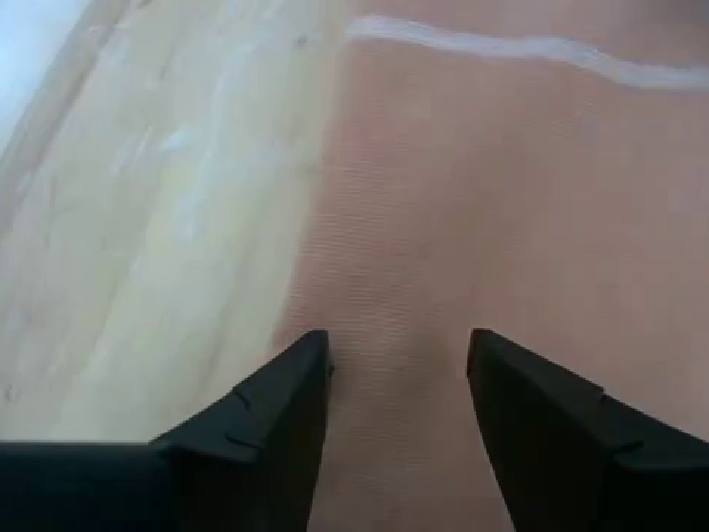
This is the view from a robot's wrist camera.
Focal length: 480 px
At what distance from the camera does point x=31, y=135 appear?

about 0.152 m

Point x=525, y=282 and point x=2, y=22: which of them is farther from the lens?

point x=2, y=22

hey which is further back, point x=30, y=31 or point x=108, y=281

point x=30, y=31

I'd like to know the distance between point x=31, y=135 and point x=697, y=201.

about 0.198 m

